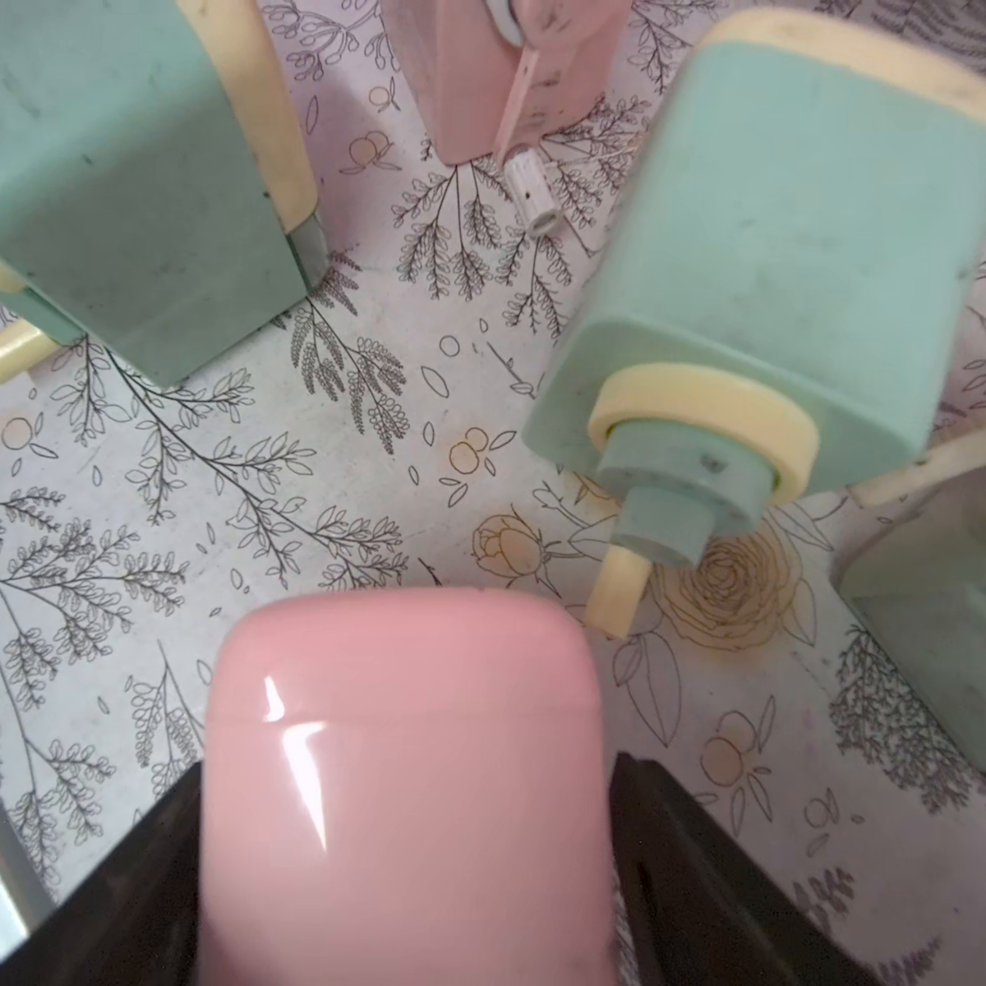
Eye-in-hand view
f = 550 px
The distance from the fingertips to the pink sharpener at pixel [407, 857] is 3.1 centimetres.
